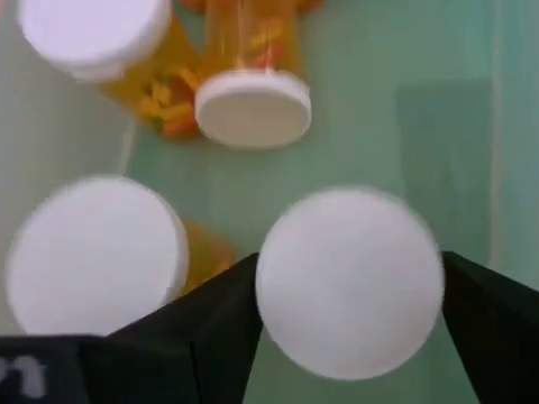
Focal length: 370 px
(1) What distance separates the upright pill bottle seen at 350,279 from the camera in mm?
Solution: 83mm
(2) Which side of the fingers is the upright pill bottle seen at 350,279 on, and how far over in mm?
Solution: left: 3mm
